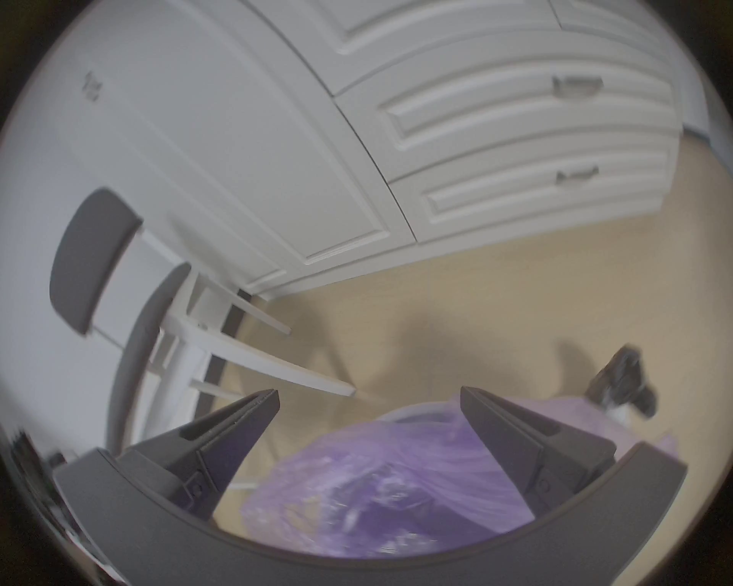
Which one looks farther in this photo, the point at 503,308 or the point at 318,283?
the point at 318,283

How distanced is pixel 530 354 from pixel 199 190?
847 millimetres

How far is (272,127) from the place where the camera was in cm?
27.2

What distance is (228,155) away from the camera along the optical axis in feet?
1.025

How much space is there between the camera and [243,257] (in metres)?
0.622

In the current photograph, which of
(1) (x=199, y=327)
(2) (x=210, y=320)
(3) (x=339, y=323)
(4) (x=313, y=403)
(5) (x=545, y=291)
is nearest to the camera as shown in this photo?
(1) (x=199, y=327)

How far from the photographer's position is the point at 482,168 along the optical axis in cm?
29.7

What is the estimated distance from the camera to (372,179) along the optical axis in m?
0.358

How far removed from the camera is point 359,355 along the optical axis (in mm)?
507

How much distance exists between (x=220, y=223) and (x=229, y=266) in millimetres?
239

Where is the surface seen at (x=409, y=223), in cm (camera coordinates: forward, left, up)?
(44.1, -10.0, 16.2)

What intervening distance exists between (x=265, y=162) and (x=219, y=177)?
0.459 feet

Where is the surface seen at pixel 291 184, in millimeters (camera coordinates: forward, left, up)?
(378, 162, 235)

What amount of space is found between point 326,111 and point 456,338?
497mm

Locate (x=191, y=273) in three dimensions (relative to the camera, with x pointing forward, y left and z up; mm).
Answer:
(372, 415, 46)

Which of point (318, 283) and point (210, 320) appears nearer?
point (318, 283)

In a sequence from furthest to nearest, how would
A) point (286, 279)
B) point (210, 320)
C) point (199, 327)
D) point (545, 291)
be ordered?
point (210, 320), point (286, 279), point (545, 291), point (199, 327)

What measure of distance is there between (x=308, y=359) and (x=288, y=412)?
175 mm

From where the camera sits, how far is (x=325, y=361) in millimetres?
555

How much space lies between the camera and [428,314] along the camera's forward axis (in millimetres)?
467

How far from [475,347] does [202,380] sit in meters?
1.117

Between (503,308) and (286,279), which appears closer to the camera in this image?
(503,308)

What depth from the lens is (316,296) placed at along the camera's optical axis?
0.737m
